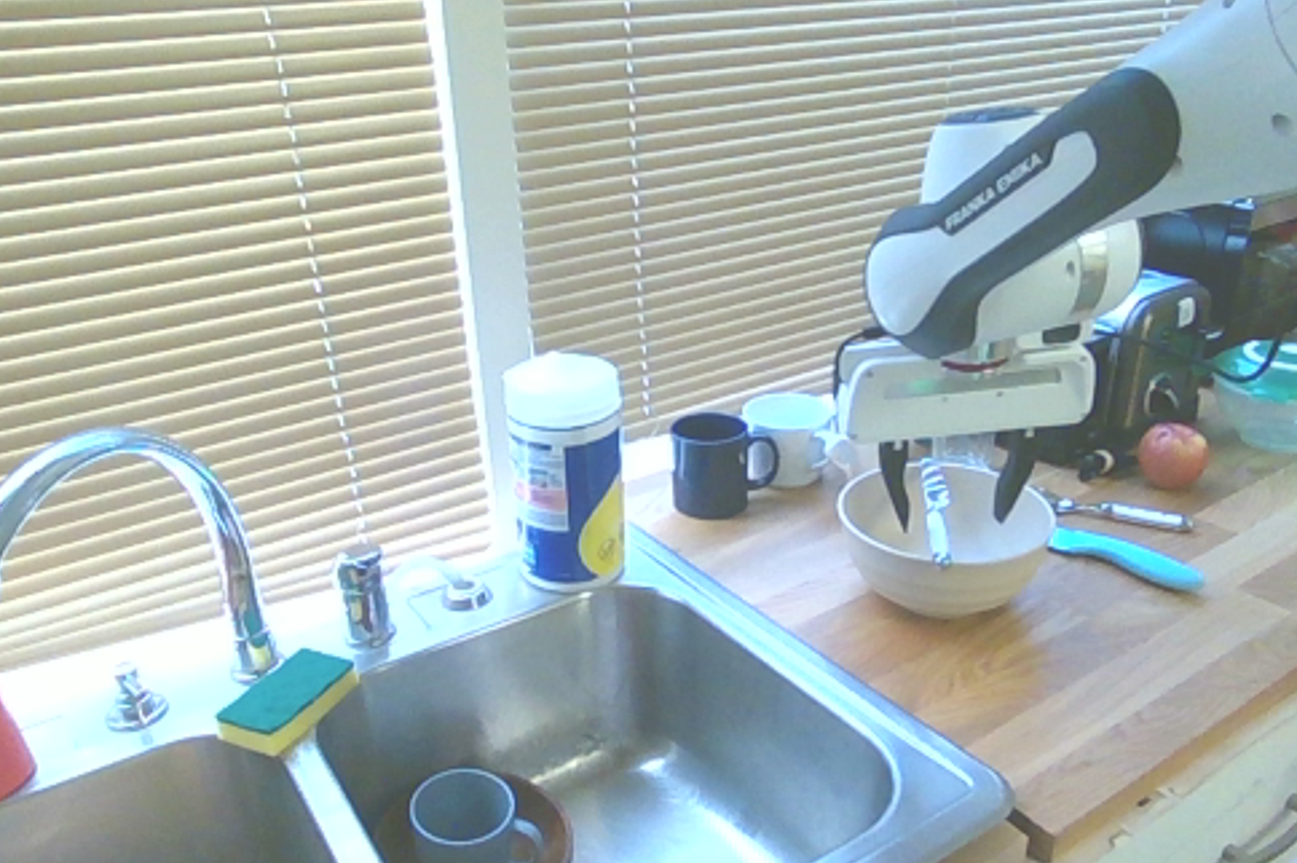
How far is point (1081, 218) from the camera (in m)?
0.536
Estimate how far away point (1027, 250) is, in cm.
57.1
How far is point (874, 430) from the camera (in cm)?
84.5
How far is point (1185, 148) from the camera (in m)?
0.490
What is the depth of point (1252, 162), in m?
0.482
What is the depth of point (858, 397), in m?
0.830
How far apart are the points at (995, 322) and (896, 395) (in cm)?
17.7
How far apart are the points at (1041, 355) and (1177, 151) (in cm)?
32.7
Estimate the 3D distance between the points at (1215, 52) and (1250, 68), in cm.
1.9
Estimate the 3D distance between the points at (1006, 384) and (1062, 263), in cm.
19.2
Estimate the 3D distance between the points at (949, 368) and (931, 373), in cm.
1.5
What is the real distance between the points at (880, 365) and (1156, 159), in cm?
33.3
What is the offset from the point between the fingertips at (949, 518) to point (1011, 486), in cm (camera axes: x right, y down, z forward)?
4.2, -2.9, -2.8
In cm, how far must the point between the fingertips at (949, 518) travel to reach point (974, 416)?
11.1
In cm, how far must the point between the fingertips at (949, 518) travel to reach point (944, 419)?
11.2
